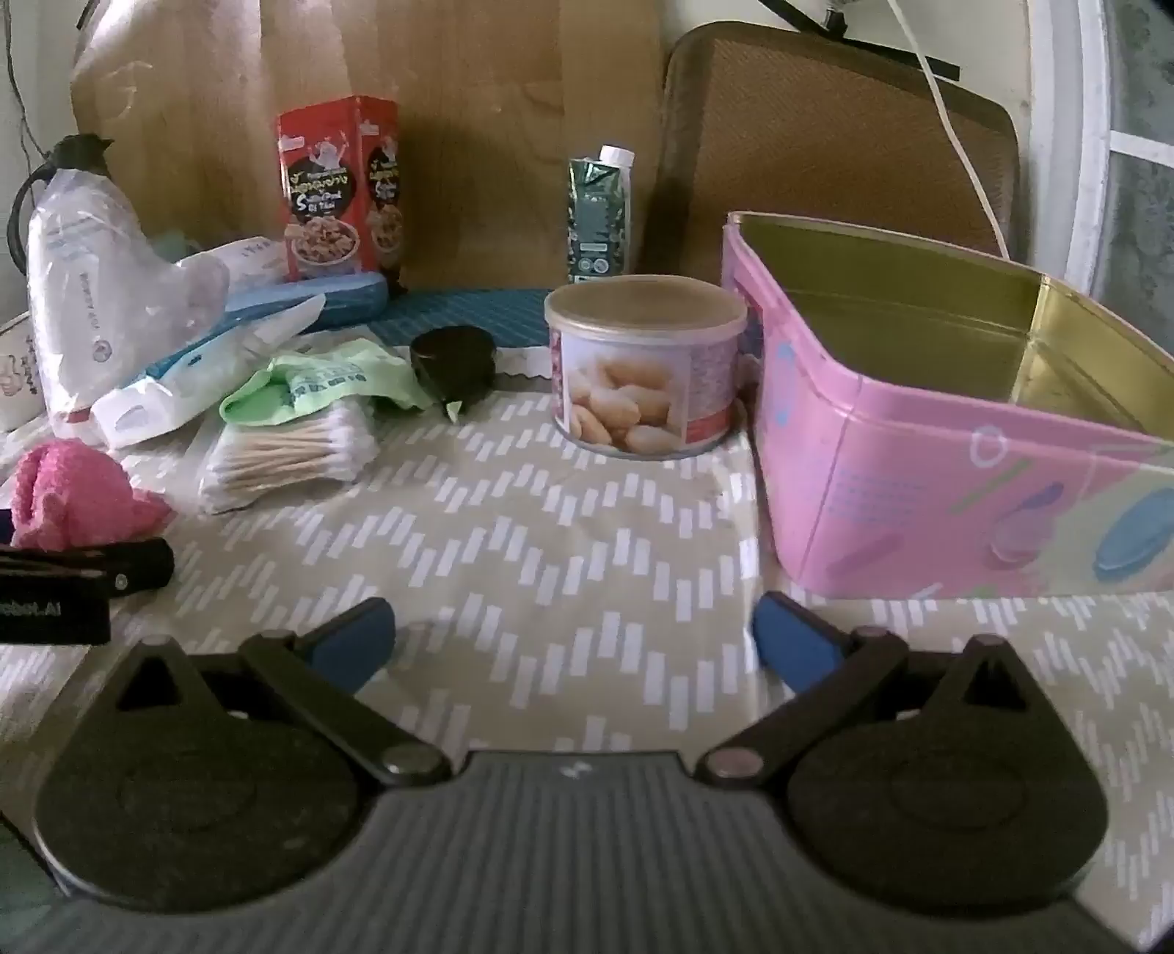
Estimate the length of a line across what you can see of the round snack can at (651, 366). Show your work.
True size ≈ 7.1 cm
Edges: (552, 366), (734, 366)
Size in pixels = 734 - 552 = 182 px
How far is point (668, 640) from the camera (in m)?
0.142
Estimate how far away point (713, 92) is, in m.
0.372
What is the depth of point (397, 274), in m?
0.452
